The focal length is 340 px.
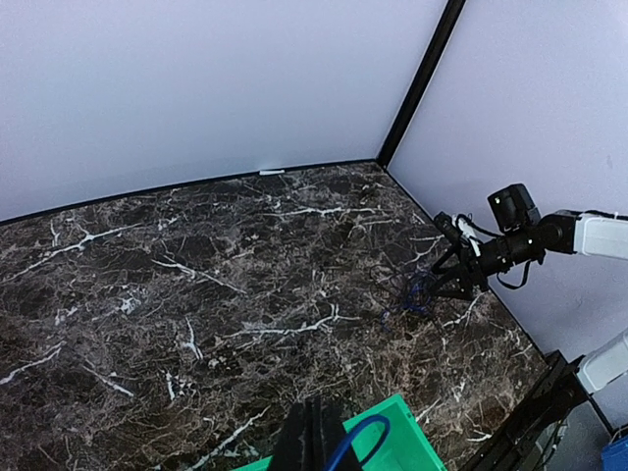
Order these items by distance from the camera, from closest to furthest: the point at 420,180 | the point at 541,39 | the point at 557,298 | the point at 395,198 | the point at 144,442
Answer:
the point at 144,442 < the point at 541,39 < the point at 557,298 < the point at 395,198 < the point at 420,180

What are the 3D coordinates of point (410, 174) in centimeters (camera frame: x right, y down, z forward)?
(30.6, -18.3, 94.1)

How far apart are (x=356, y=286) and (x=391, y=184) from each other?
0.378 m

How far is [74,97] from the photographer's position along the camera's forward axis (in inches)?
17.01

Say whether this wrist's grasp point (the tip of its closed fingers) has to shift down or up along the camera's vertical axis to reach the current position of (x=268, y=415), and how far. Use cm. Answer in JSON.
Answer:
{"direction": "down", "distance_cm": 18.6}

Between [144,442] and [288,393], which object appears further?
[288,393]

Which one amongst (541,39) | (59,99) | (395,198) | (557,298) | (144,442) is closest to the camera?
(144,442)

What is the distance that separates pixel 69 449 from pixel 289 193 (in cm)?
63.0

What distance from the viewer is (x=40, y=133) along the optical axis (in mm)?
435

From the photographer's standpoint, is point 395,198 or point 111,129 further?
point 395,198

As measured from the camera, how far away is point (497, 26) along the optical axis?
0.584 metres

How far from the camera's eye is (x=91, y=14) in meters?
0.354

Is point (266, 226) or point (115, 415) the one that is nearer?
point (115, 415)

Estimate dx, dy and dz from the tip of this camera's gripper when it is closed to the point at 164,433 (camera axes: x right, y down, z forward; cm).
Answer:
(-18.2, 19.5, 25.9)

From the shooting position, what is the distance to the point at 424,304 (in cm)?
61.6

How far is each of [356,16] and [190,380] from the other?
72.2 cm

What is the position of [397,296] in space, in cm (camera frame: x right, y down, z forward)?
(17.3, 11.2, 61.1)

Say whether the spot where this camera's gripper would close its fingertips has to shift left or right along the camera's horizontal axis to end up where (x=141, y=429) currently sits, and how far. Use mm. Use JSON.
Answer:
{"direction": "left", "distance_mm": 211}

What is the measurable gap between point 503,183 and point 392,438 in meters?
0.608

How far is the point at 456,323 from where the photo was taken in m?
0.601

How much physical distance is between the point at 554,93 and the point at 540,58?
8.4cm

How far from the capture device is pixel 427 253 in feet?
2.360

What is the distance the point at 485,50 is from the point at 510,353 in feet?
2.244

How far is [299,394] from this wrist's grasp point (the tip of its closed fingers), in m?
0.387

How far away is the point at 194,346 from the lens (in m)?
0.447

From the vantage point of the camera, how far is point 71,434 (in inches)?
12.02

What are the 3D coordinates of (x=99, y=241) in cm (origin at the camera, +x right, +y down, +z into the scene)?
(-36.1, 0.9, 51.5)
